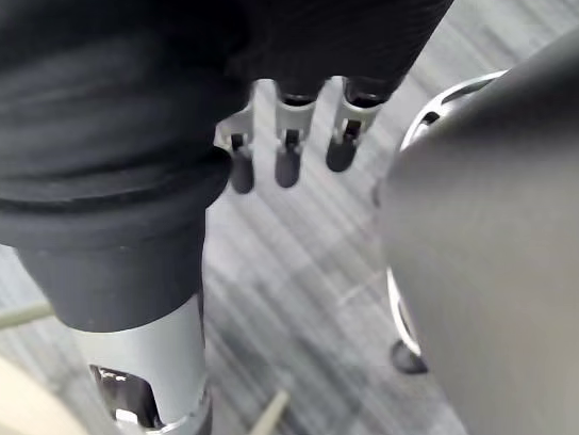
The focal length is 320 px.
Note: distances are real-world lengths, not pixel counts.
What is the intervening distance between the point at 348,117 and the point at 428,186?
0.062m

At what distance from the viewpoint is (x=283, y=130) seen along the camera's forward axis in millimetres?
172

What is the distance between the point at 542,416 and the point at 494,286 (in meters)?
0.036

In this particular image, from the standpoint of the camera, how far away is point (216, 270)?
2.150 ft

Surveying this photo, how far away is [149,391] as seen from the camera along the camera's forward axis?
2.72 inches

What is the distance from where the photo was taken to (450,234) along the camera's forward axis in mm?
119

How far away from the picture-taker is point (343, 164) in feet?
0.607

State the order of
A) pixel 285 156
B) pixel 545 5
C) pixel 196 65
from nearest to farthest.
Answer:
pixel 196 65
pixel 285 156
pixel 545 5

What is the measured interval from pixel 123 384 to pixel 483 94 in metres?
0.119

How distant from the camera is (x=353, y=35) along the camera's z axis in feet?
0.246

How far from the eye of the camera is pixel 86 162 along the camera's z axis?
4.5 cm

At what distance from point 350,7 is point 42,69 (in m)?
0.056

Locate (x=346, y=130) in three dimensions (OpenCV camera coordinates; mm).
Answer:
(27, -42, 156)

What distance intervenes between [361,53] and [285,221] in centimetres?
54.7

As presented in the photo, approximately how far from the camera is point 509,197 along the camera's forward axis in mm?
102

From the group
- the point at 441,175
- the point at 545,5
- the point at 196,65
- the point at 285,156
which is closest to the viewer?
the point at 196,65

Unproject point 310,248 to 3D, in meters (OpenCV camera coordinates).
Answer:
(0.039, 0.060, 0.614)

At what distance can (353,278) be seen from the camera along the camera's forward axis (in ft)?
1.948

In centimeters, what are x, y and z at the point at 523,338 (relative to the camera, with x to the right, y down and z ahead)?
(6.7, 3.5, 9.3)

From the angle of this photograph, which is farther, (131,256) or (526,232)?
(526,232)

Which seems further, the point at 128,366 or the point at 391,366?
the point at 391,366

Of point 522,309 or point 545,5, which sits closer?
point 522,309

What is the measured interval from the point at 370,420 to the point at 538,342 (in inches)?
23.32
